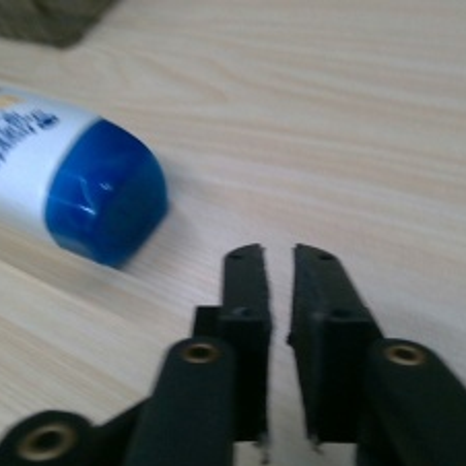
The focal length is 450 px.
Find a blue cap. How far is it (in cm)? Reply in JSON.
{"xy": [106, 207], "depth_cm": 14.4}
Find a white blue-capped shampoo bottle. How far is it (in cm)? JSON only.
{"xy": [19, 155], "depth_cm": 15.5}
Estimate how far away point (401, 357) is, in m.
0.07
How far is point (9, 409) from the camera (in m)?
0.14
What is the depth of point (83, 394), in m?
0.14
